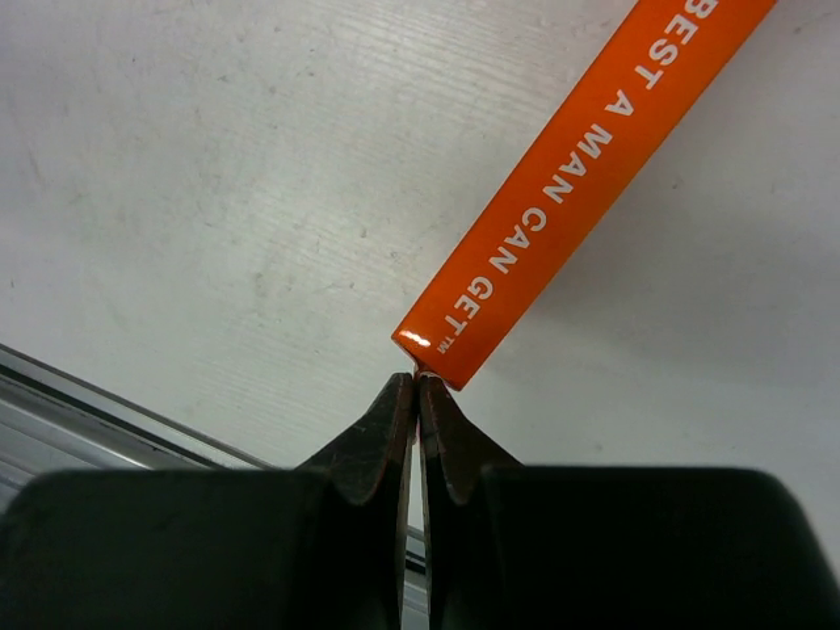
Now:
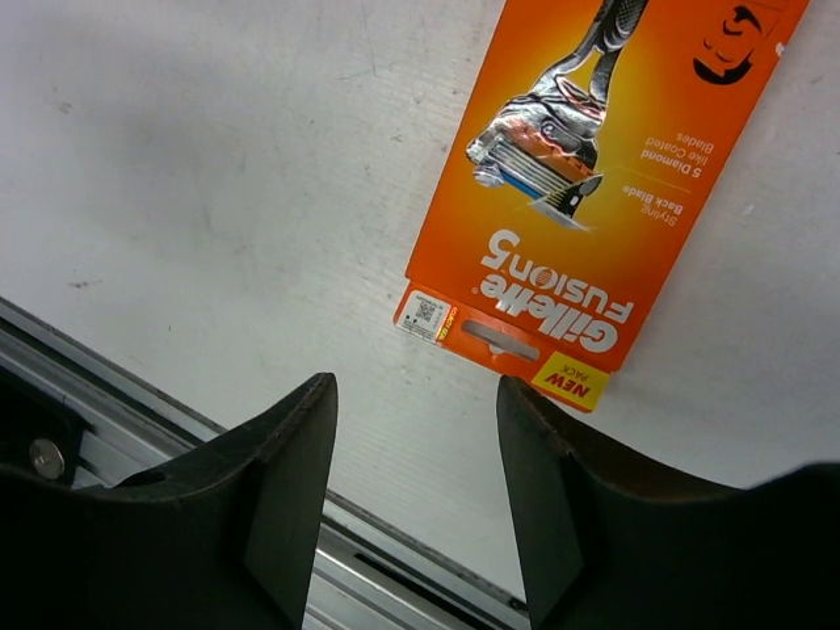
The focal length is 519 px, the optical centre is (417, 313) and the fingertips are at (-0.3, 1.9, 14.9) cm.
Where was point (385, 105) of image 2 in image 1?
[209, 43]
